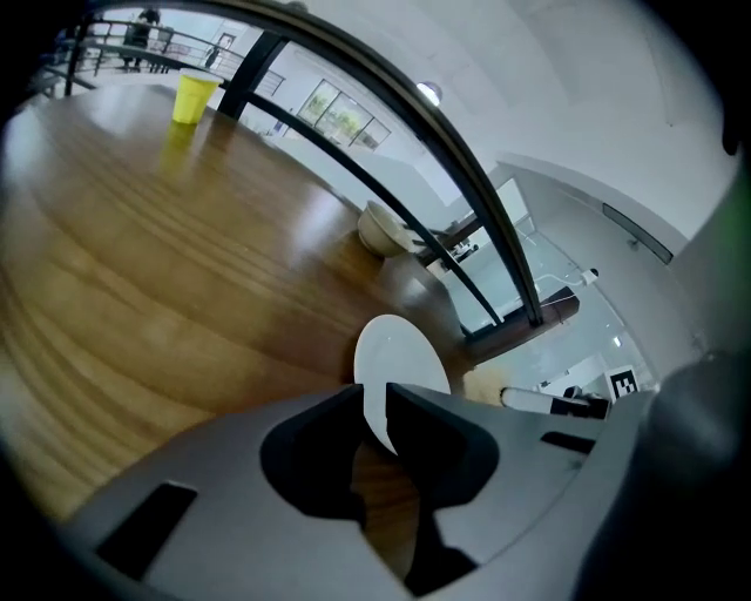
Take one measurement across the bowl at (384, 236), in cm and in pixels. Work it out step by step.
Real size ~ 8.3 cm
Edge pixels: (362, 215), (401, 252)
Apparent size = sqrt((401 - 362)**2 + (252 - 215)**2) = 54 px
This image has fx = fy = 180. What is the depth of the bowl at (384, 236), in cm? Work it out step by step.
Depth = focal length * real size / apparent size = 180 * 8.3 / 54 = 27.7 cm
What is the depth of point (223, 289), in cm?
10.0
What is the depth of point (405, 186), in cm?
179.2
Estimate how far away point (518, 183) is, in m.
2.372
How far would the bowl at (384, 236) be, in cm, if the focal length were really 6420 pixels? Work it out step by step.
Depth = focal length * real size / apparent size = 6420 * 8.3 / 54 = 986.8 cm
